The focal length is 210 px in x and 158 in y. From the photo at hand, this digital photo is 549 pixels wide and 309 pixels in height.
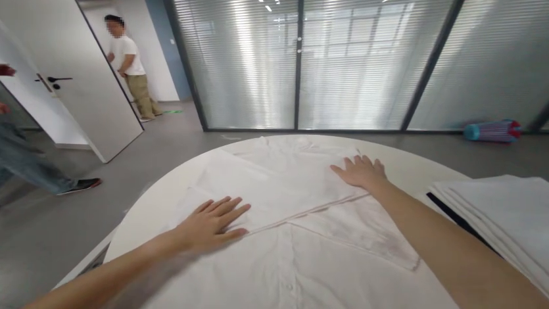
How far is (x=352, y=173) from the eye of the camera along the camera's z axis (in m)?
0.53

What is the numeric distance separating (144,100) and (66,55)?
4.385ft

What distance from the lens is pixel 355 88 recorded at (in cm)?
667.9

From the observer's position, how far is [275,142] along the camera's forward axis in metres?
0.73

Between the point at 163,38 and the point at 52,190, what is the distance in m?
2.97

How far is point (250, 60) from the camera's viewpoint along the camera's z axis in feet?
11.40

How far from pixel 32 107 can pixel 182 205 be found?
269.9 centimetres

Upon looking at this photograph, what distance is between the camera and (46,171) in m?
1.40

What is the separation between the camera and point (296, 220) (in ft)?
1.41

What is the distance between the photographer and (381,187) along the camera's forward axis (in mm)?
453

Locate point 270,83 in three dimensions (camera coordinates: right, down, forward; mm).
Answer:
(-100, -2385, 5101)

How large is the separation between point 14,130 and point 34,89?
0.65 m

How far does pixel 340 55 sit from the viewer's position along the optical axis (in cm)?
627.6

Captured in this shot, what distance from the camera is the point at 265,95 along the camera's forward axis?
15.976 feet

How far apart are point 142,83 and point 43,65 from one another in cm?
142.3

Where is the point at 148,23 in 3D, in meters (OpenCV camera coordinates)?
(-1.839, -2.527, 2.661)

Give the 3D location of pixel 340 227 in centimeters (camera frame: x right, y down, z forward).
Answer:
(11.8, 17.6, 41.3)
